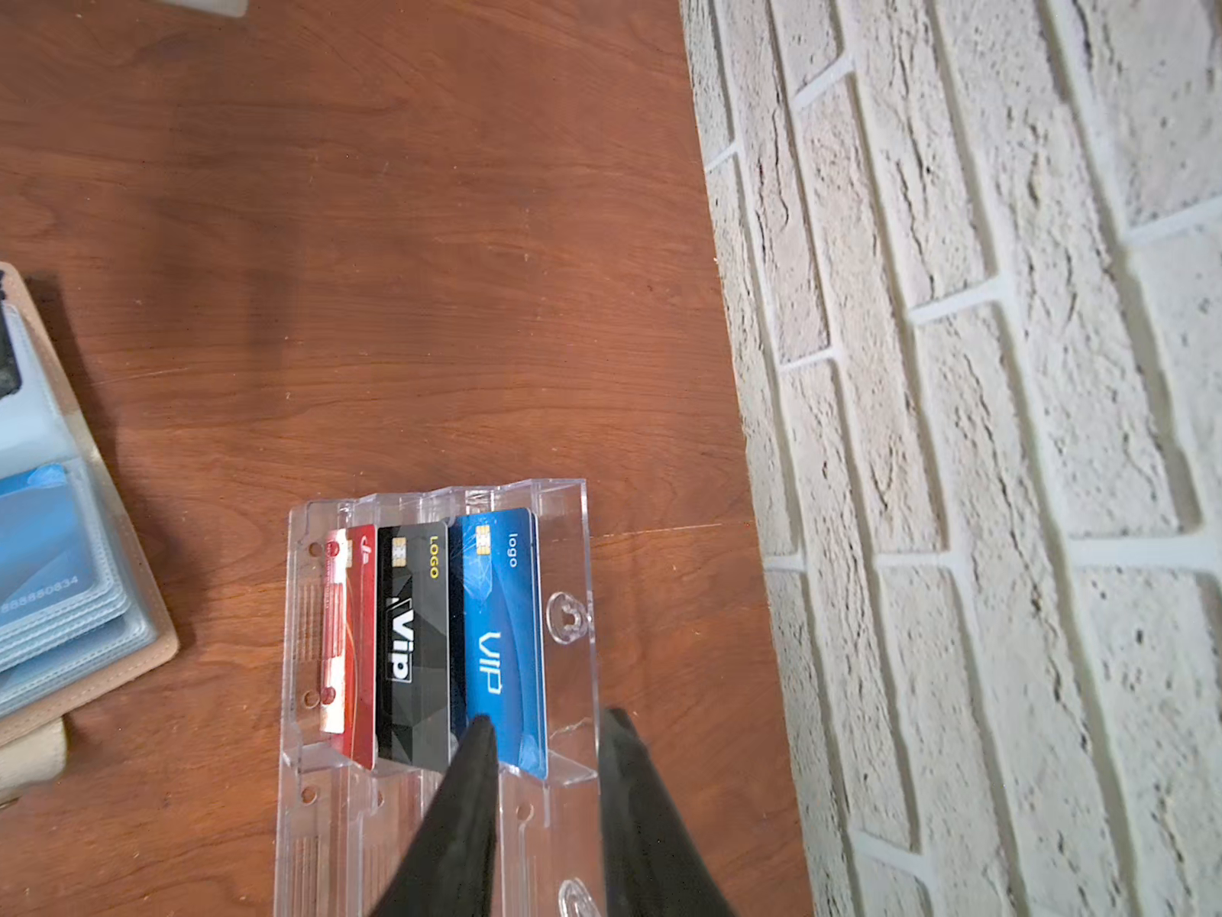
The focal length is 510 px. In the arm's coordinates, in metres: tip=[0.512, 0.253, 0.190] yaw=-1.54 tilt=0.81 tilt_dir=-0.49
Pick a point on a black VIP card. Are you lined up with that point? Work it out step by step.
Black VIP card: pixel (412, 636)
Spot straight below the gripper: (556, 744)
Error right in the image ≈ -0.001 m
Error up in the image ≈ 0.006 m
Image right, in the arm's axes = (cos(yaw), sin(yaw)) = (cos(-1.54), sin(-1.54)) = (0.031, -1.000)
Image up, in the arm's axes = (-sin(yaw), cos(yaw)) = (1.000, 0.031)
Move = error right × image right + error up × image up = -0.001 × (0.031, -1.000) + 0.006 × (1.000, 0.031) = (0.006, 0.001) m
New position = tip + move = (0.512, 0.253) + (0.006, 0.001) = (0.518, 0.254) m
Distance to move = √(0.006² + 0.001²) = 0.006 m
Lined up (within 0.02 m)? 0.006 < 0.02, so yes
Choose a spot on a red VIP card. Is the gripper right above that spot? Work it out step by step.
Red VIP card: pixel (363, 636)
Spot straight below the gripper: (556, 744)
Error right in the image ≈ -0.016 m
Error up in the image ≈ 0.004 m
Image right, in the arm's axes = (cos(yaw), sin(yaw)) = (cos(-1.54), sin(-1.54)) = (0.031, -1.000)
Image up, in the arm's axes = (-sin(yaw), cos(yaw)) = (1.000, 0.031)
Move = error right × image right + error up × image up = -0.016 × (0.031, -1.000) + 0.004 × (1.000, 0.031) = (0.004, 0.016) m
New position = tip + move = (0.512, 0.253) + (0.004, 0.016) = (0.516, 0.269) m
Distance to move = √(0.004² + 0.016²) = 0.016 m
Lined up (within 0.02 m)? 0.016 < 0.02, so yes
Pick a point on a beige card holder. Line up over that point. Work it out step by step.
Beige card holder: pixel (114, 636)
Spot straight below the gripper: (556, 744)
Error right in the image ≈ -0.101 m
Error up in the image ≈ 0.005 m
Image right, in the arm's axes = (cos(yaw), sin(yaw)) = (cos(-1.54), sin(-1.54)) = (0.031, -1.000)
Image up, in the arm's axes = (-sin(yaw), cos(yaw)) = (1.000, 0.031)
Move = error right × image right + error up × image up = -0.101 × (0.031, -1.000) + 0.005 × (1.000, 0.031) = (0.002, 0.101) m
New position = tip + move = (0.512, 0.253) + (0.002, 0.101) = (0.514, 0.354) m
Distance to move = √(0.002² + 0.101²) = 0.101 m
Lined up before moving (within 0.02 m)? 0.101 ≥ 0.02, so no
